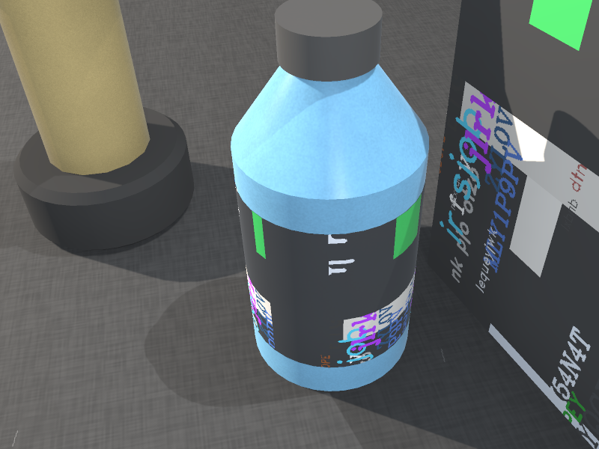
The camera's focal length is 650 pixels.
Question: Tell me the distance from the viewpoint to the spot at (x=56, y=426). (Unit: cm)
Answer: Approximately 23.9 centimeters

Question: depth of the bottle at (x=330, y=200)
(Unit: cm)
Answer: Approximately 18.4 centimeters

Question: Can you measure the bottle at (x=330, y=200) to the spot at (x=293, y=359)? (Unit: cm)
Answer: Approximately 8.0 centimeters

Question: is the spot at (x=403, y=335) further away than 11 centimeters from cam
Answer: Yes

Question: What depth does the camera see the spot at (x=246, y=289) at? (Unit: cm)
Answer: Approximately 28.7 centimeters

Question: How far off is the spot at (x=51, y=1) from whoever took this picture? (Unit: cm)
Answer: Approximately 24.4 centimeters

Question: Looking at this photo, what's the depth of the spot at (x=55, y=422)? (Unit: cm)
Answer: Approximately 24.0 centimeters

